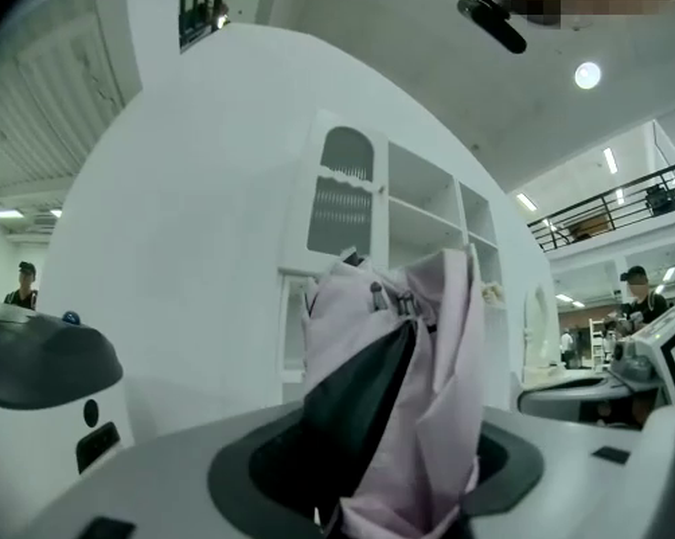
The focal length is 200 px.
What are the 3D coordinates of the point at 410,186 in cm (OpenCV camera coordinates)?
(36.5, -44.3, 98.4)

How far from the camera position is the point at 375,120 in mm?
1189

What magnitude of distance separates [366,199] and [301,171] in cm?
21.3

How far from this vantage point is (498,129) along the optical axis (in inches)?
138.33

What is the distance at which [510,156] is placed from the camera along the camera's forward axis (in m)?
3.698

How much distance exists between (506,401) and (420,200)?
1.137 meters

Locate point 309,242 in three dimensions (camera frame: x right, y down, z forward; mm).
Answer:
(-71, -70, 532)

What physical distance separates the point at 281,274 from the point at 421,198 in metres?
0.909

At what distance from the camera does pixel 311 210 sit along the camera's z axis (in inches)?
22.10

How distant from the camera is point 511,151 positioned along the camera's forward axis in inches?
141.92

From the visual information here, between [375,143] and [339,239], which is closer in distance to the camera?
[339,239]

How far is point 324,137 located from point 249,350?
715mm

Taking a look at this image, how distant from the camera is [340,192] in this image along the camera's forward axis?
2.004 ft

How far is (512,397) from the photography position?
33.29 inches

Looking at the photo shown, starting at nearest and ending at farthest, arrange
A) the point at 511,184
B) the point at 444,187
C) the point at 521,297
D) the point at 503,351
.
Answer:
the point at 503,351, the point at 444,187, the point at 521,297, the point at 511,184

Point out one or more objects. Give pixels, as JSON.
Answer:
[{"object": "pink cloth", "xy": [417, 395]}]

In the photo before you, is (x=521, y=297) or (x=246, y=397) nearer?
(x=246, y=397)

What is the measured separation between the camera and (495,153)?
156.81 inches
